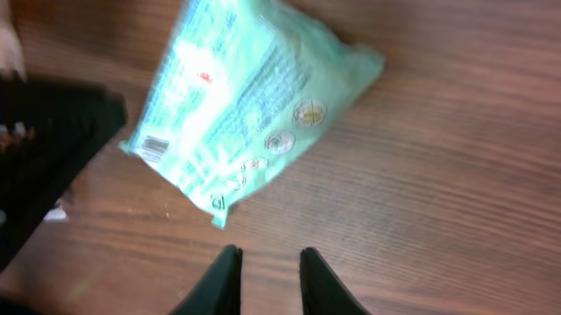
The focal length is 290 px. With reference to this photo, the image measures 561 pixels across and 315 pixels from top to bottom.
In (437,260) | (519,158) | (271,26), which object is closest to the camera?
(271,26)

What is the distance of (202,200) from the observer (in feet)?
0.534

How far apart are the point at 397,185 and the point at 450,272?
0.200 ft

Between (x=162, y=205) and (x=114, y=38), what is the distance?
0.349 ft

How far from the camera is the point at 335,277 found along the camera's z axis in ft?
0.230

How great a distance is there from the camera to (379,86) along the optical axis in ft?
0.402

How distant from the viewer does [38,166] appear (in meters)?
0.117

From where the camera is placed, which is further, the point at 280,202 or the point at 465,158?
the point at 280,202

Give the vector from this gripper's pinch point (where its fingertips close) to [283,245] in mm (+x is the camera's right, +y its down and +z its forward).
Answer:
(4, 21, 83)

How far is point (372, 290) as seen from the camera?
173 mm

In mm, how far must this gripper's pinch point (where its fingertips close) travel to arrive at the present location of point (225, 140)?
59

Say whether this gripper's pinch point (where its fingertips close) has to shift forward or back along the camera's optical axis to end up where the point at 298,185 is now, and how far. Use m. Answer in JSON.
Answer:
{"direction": "forward", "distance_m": 0.061}

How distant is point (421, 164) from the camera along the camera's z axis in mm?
132

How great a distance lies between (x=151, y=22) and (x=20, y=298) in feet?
1.261

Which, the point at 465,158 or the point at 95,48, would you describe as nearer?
the point at 465,158

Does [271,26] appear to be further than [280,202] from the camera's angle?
No

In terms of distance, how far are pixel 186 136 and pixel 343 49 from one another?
8.0 centimetres

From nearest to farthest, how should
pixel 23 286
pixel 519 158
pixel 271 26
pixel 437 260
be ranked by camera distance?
pixel 271 26 → pixel 519 158 → pixel 437 260 → pixel 23 286

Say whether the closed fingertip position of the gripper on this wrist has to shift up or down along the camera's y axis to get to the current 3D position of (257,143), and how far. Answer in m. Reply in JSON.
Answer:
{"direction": "up", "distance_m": 0.040}

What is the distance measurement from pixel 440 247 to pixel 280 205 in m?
0.088

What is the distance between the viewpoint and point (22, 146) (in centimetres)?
12.1

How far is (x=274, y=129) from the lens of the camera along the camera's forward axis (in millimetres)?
121

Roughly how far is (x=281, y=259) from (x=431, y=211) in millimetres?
94

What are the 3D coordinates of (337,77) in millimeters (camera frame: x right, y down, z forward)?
(22, -30, 107)

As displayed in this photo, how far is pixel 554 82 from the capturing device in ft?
0.344

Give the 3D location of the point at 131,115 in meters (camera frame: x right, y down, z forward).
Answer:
(-0.088, -0.024, 0.168)

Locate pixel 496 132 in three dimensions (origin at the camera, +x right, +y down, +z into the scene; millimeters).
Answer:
(91, -10, 117)
